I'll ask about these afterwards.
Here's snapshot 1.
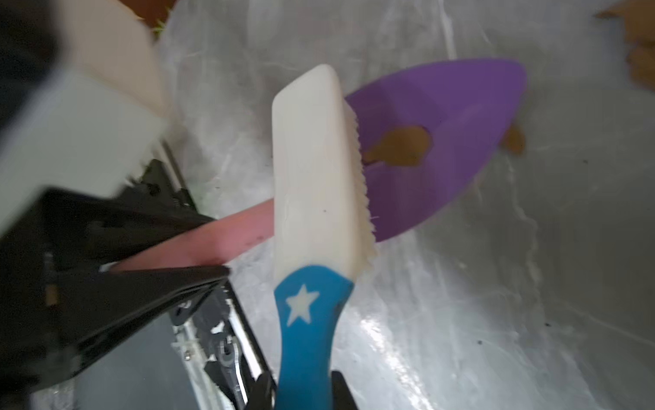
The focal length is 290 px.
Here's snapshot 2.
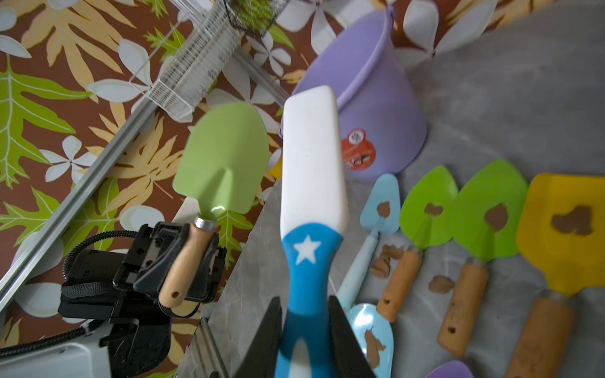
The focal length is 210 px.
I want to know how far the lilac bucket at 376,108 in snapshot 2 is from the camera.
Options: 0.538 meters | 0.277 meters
0.277 meters
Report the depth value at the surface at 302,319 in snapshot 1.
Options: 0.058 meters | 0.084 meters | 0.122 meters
0.084 meters
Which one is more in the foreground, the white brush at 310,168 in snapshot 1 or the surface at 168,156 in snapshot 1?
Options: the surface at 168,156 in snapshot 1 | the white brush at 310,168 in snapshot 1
the white brush at 310,168 in snapshot 1
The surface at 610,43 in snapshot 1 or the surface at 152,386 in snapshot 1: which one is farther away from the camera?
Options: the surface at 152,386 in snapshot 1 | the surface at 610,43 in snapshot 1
the surface at 152,386 in snapshot 1
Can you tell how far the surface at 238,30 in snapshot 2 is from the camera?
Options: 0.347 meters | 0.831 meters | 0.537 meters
0.537 meters
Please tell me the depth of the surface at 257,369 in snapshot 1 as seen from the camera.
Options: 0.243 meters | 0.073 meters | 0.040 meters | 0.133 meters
0.243 meters
